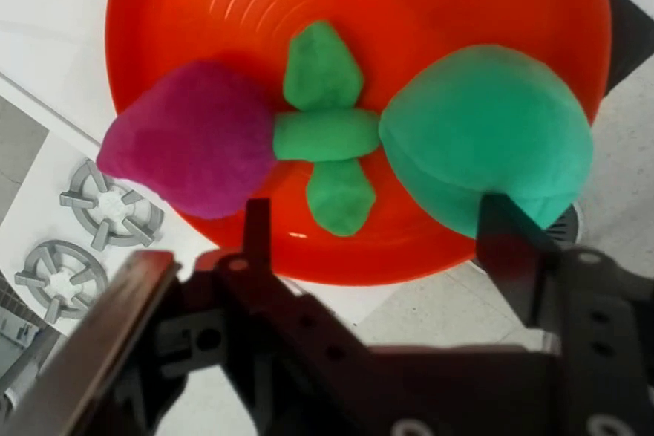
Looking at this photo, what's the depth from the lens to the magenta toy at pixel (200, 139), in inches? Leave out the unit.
7.7
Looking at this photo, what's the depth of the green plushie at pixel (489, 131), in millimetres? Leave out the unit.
158
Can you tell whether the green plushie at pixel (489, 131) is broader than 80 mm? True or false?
false
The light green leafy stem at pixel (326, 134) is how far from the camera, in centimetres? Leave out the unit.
20.8
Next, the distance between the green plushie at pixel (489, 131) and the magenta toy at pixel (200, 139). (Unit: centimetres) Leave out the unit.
9.8
